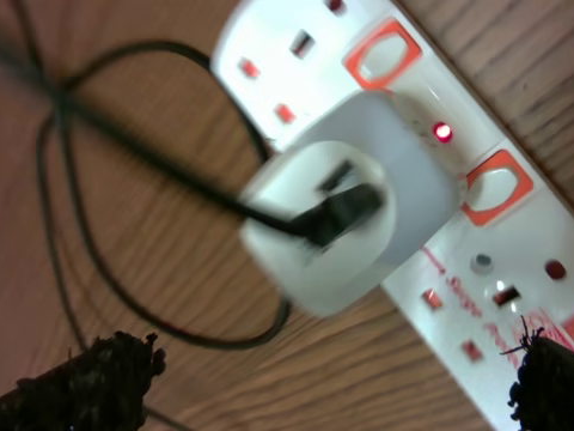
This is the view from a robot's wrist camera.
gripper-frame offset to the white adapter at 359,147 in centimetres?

right by 0.5 / up by 4.5 / forward by 2.4

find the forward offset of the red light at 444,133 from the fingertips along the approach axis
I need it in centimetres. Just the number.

4.9

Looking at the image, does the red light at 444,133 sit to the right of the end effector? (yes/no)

yes

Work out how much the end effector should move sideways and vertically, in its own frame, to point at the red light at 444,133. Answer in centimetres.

right by 3.3 / up by 4.4

